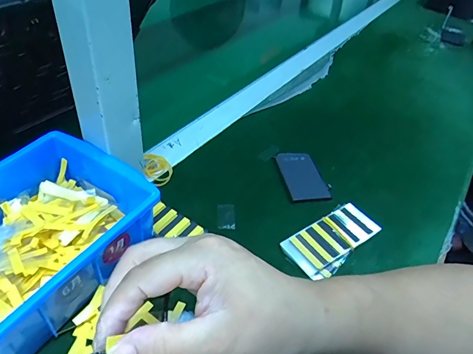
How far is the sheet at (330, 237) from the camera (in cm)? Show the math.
Endpoints: (298, 267), (359, 210)
Real size ≈ 8.4 cm
Apparent size = √((359 - 298)² + (267 - 210)²) = 83 px
Focal length ≈ 360 px
Distance = focal length · real size / apparent size = 360 · 8.4 / 83 = 36.4 cm
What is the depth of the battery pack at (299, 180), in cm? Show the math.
Endpoints: (275, 156), (330, 198)
Real size ≈ 8.2 cm
Apparent size = √((330 - 275)² + (198 - 156)²) = 69 px
Distance = focal length · real size / apparent size = 360 · 8.2 / 69 = 42.8 cm
